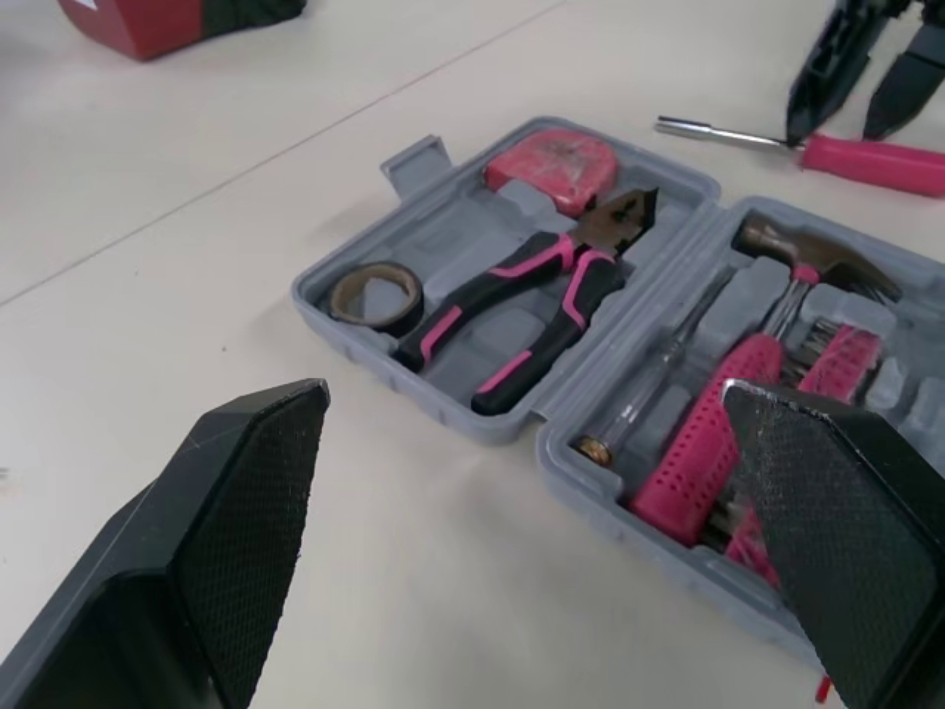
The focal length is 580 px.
Seen from the camera, the tape roll at (349, 288) lies at a depth of 0.263 meters.
The estimated width of the tape roll at (349, 288) is 0.042 meters.
In camera coordinates, the grey plastic tool case at (454, 228) has a depth of 0.293 meters.
The depth of the hammer at (674, 501) is 0.190 meters.
